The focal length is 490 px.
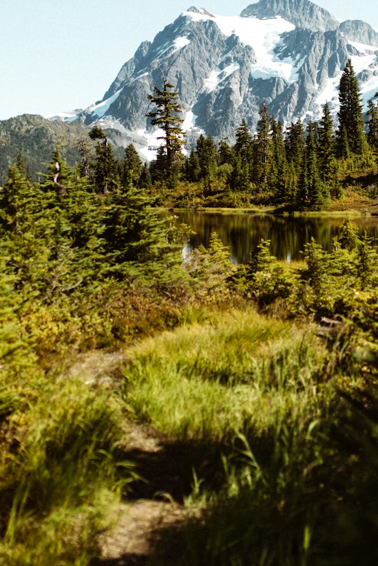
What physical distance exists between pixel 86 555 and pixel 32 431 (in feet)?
5.08

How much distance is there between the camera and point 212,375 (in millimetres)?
5565

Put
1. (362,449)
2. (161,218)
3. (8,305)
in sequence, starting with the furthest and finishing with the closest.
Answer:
(161,218), (8,305), (362,449)

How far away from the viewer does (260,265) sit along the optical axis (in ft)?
49.5

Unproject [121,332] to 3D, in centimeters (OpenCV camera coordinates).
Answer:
(-113, 82, 852)

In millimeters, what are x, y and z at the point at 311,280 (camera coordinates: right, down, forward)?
(3329, -81, 13192)

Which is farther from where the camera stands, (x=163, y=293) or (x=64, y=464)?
(x=163, y=293)

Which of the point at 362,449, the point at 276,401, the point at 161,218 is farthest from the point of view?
the point at 161,218

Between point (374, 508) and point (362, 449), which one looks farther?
point (362, 449)

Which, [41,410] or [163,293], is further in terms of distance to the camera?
[163,293]

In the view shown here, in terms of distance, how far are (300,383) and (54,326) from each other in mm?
5029

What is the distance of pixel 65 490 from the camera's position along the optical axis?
11.6 feet

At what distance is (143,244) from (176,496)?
34.1ft

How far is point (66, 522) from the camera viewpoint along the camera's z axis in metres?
3.24

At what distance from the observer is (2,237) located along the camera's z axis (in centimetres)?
1237

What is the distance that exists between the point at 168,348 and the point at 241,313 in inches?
94.7

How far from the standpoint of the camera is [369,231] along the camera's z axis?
47.0 m

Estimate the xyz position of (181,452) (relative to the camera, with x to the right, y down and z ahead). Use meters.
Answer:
(-0.05, 1.41, 4.26)

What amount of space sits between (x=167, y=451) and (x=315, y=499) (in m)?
1.54

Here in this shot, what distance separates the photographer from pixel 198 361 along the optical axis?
5.78 metres

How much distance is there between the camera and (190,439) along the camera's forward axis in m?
4.32

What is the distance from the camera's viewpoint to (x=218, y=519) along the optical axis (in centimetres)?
306

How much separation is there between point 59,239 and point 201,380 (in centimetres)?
880
